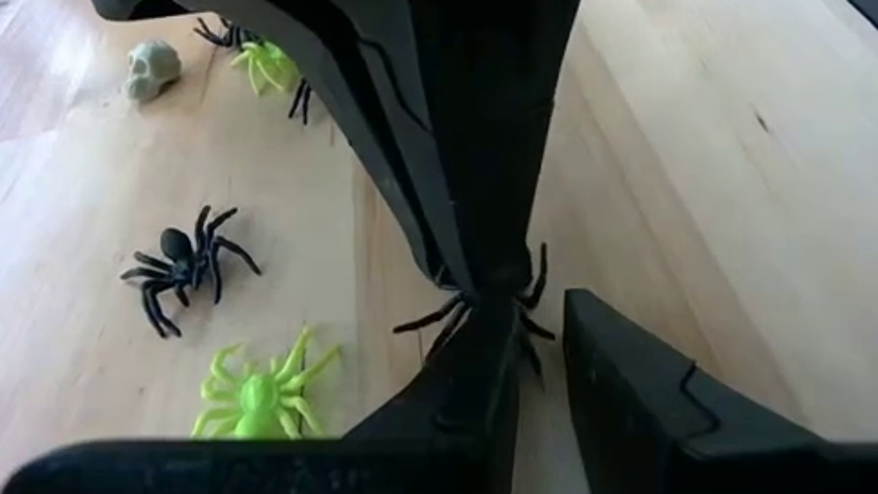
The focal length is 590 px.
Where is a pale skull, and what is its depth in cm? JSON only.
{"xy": [155, 65], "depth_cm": 17.4}
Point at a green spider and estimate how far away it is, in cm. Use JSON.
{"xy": [256, 397], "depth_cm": 10.5}
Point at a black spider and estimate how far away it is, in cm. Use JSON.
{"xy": [177, 274], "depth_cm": 12.7}
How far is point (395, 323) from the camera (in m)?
0.12
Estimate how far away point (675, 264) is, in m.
0.12
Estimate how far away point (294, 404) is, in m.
0.10
